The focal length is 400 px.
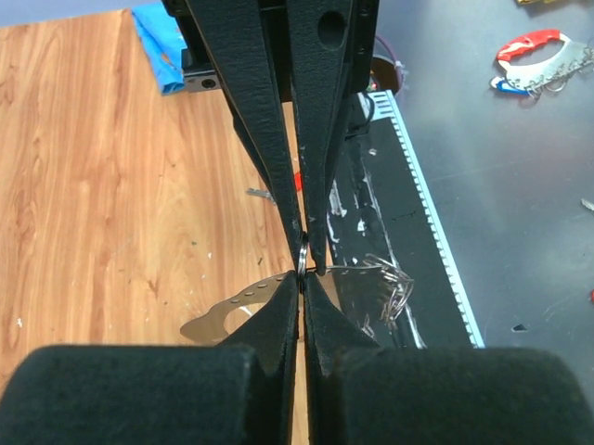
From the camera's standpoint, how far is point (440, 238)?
0.455 meters

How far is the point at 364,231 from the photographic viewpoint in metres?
0.466

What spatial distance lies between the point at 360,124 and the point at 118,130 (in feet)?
1.095

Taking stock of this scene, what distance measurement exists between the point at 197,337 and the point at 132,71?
1.387 ft

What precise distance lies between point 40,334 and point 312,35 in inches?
18.18

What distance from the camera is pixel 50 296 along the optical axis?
0.452 m

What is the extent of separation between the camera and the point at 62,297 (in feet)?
1.479

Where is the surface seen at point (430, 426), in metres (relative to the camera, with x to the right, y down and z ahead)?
(0.010, 0.016, 0.030)

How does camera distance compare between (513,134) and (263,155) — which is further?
(513,134)

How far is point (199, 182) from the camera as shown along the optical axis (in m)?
0.511

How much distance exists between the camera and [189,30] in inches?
5.72

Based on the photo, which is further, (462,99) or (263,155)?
(462,99)

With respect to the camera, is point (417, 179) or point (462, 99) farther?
point (462, 99)

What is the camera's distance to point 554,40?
585 millimetres

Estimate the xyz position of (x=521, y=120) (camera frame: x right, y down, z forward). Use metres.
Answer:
(0.297, -0.135, 0.525)

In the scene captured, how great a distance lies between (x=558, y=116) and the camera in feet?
1.725

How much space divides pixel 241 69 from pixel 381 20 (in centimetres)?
60.4

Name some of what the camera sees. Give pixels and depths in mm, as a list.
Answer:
- blue cloth [158,42]: 606 mm
- flat grey metal plate [239,308]: 430 mm
